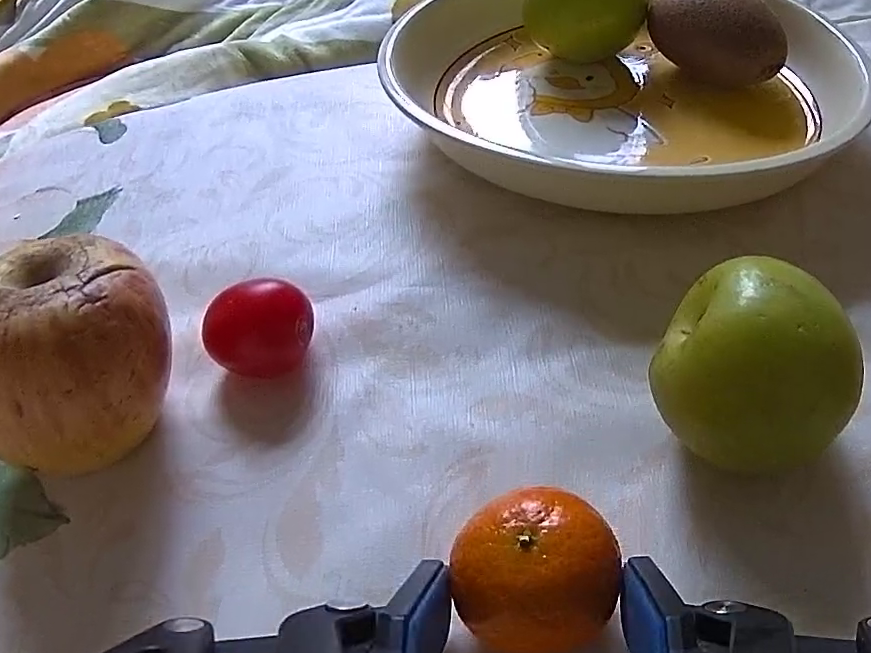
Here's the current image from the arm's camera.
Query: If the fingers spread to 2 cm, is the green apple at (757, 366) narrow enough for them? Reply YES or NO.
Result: NO
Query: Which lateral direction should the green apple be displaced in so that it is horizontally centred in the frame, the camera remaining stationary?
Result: left
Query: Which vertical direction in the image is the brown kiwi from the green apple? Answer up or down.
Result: up
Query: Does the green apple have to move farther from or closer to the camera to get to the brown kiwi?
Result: farther
